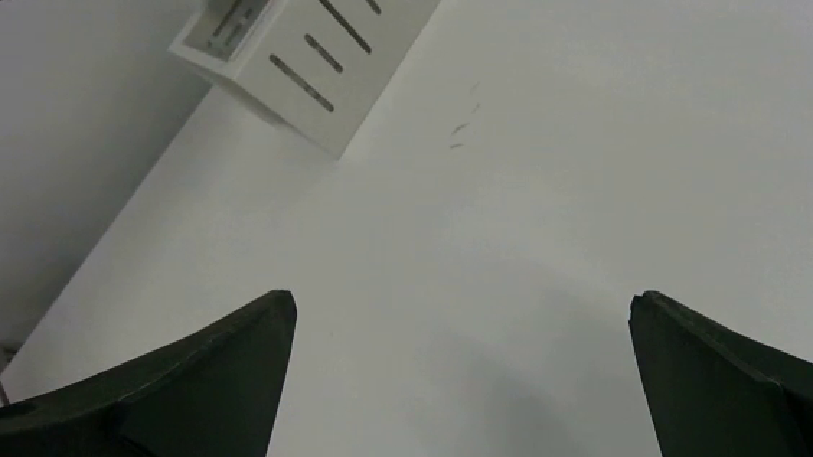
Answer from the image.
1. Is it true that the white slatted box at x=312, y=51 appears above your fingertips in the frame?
Yes.
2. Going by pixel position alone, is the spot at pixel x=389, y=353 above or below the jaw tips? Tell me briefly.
The spot at pixel x=389, y=353 appears below the jaw tips in the picture.
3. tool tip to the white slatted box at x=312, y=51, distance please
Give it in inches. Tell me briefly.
I'd put it at 14.4in.
